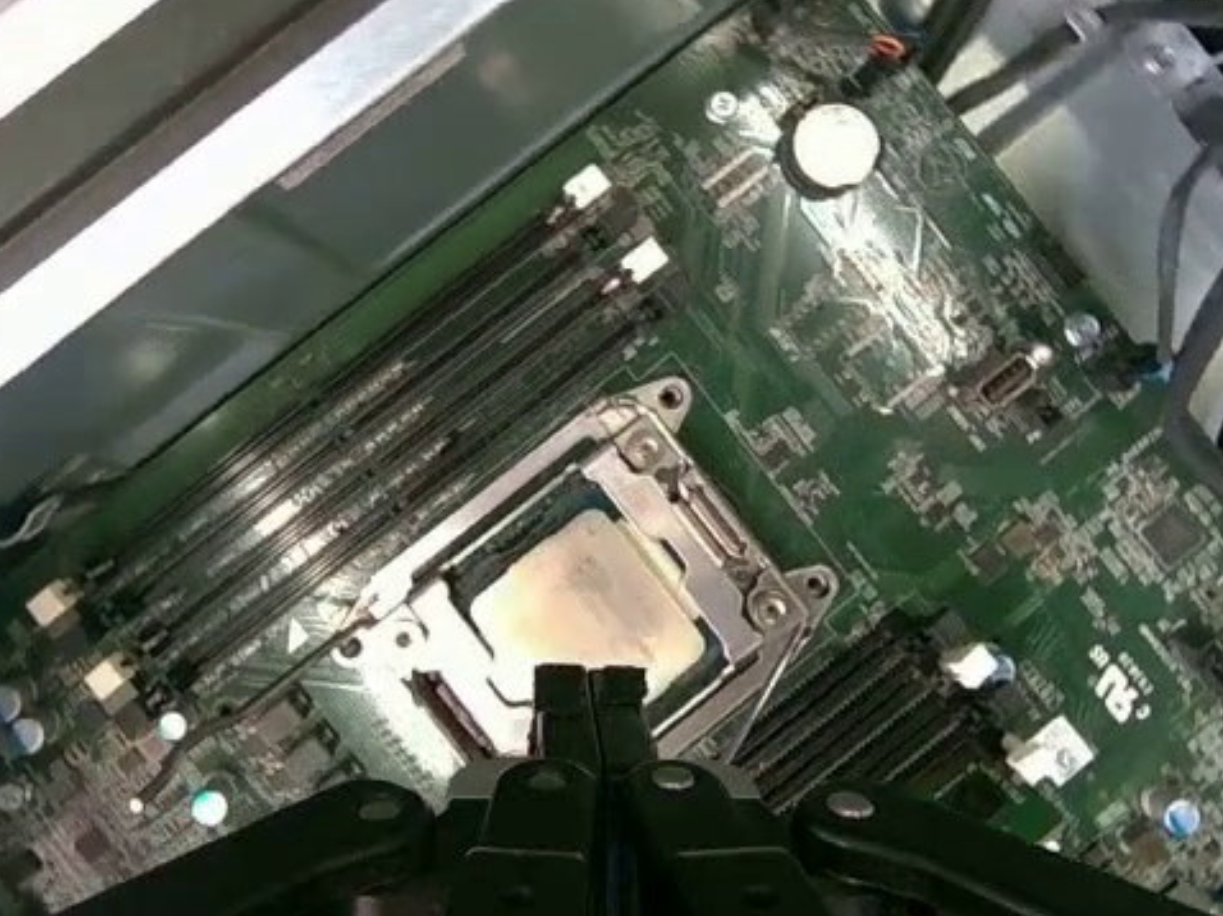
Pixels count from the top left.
Q1. Give your best guess for how wide the round silver coin battery @ (832, 144) is. In meters, please.
A1. Around 0.024 meters

Q2. Camera distance of the round silver coin battery @ (832, 144)? In meters, please.
A2. Around 0.235 meters

Q3. I'd like the distance from the camera to the cpu @ (582, 602). In meters, please.
A3. Around 0.227 meters

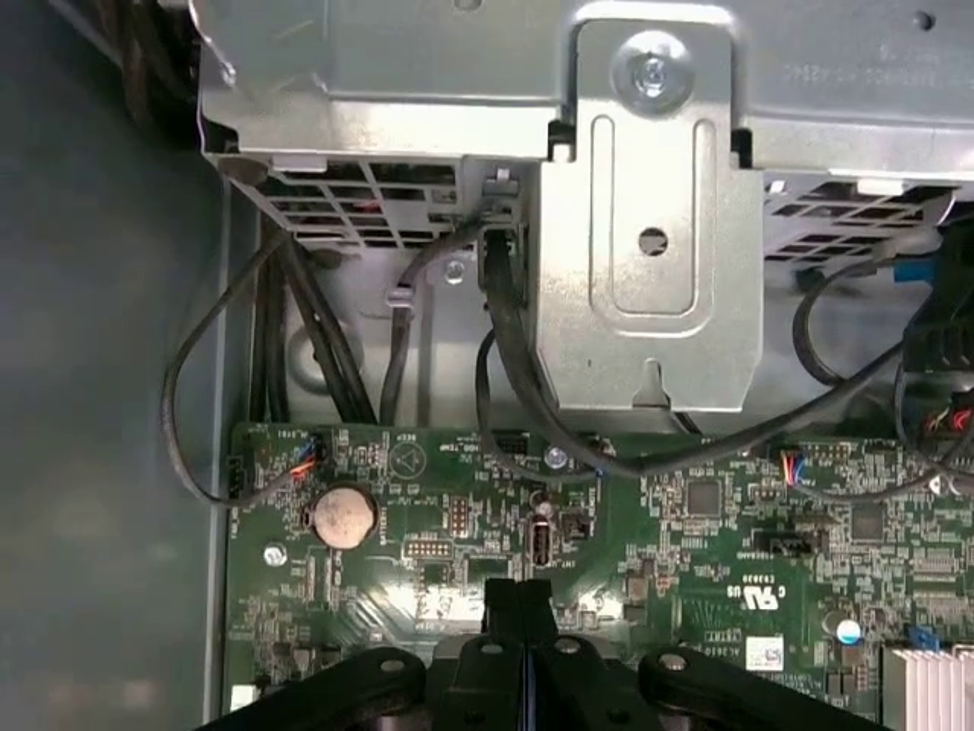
Q4. Give your best guess for how wide the coin-cell battery @ (343, 520) is. In meters, please.
A4. Around 0.021 meters

Q5. Camera distance of the coin-cell battery @ (343, 520)? In meters, please.
A5. Around 0.198 meters

Q6. I'd like the distance from the camera to the metal drive cage @ (647, 229). In meters, please.
A6. Around 0.128 meters

